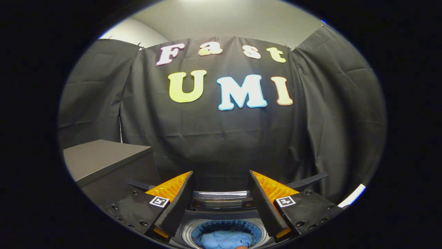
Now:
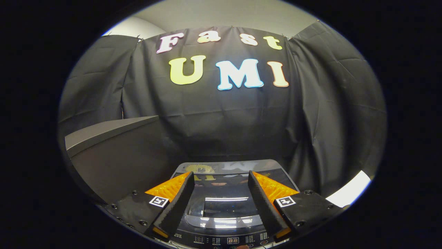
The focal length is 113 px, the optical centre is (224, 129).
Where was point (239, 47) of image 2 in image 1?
[241, 61]
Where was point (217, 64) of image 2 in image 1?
[218, 80]
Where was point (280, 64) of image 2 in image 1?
[284, 79]
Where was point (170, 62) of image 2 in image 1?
[170, 76]
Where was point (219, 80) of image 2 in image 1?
[220, 98]
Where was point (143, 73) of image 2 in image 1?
[142, 87]
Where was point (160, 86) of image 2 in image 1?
[159, 103]
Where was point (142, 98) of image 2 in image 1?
[140, 114]
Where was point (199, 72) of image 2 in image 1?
[199, 89]
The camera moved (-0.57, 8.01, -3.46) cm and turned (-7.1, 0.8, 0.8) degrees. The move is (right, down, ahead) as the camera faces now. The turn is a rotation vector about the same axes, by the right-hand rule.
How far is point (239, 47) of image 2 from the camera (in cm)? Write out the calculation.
Same point in image 1: (241, 61)
Lens distortion: too large to triangulate
Depth by eye ≈ 73.3 cm
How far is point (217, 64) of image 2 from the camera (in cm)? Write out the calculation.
Same point in image 1: (218, 80)
Lens distortion: too large to triangulate
Depth by eye ≈ 75.3 cm
